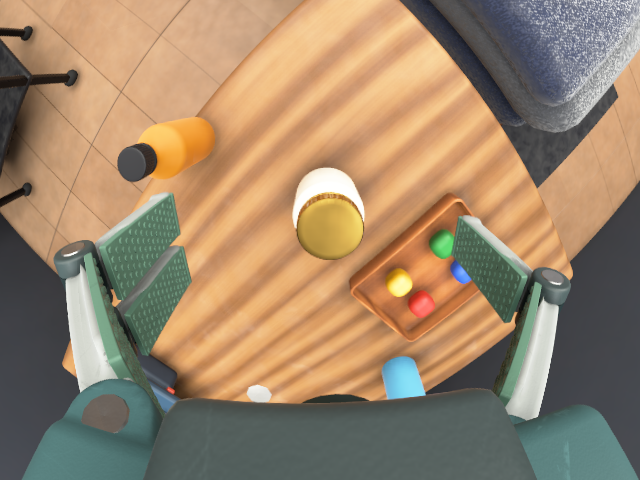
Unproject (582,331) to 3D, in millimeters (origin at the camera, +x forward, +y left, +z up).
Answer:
(1066, -1259, -439)

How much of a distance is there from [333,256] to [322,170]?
10.3 centimetres

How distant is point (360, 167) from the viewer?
1.136 feet

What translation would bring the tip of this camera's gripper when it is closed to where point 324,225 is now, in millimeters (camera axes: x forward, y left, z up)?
(91, -4, 11)

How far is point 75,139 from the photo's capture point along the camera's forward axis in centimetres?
103.7

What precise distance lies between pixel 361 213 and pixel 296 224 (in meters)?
0.065

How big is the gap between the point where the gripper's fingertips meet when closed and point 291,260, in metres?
0.226

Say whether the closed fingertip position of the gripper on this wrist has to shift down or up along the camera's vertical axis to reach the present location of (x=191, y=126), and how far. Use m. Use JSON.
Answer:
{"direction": "up", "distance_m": 0.109}

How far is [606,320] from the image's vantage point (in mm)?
982

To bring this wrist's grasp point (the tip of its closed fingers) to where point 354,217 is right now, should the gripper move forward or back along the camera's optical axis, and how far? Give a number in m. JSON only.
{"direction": "forward", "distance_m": 0.088}

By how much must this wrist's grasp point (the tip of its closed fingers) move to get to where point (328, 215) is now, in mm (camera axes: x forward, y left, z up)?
(87, -8, 19)

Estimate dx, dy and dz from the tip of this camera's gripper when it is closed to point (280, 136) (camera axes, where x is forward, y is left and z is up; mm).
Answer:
(154, 43, 113)

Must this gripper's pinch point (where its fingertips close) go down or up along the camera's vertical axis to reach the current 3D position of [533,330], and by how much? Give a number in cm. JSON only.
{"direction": "down", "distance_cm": 3.1}

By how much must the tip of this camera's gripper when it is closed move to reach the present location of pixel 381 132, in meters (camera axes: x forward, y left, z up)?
(0.153, -0.069, 0.119)

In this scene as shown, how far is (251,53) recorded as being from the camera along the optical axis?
29.0cm

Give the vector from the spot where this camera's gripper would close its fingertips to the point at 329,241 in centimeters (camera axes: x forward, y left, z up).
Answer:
(9.7, -0.9, -0.3)

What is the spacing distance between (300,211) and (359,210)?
52mm

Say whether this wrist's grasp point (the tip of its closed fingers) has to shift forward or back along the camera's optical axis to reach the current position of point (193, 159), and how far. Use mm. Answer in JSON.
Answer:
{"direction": "forward", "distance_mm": 98}

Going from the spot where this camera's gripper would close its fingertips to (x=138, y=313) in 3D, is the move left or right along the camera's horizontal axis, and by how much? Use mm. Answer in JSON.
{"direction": "left", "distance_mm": 83}

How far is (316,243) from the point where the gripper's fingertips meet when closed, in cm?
9.8
